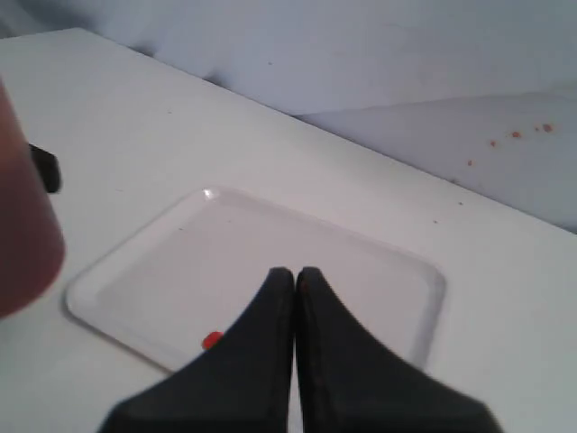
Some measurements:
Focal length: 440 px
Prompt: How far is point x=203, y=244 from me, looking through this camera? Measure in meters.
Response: 0.401 m

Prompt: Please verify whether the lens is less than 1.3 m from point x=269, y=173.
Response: yes

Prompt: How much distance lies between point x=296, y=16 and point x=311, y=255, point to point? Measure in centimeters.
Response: 31.8 cm

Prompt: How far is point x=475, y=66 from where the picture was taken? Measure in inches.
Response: 17.4 in

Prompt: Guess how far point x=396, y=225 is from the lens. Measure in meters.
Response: 0.446 m

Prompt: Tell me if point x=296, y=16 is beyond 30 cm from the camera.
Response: yes

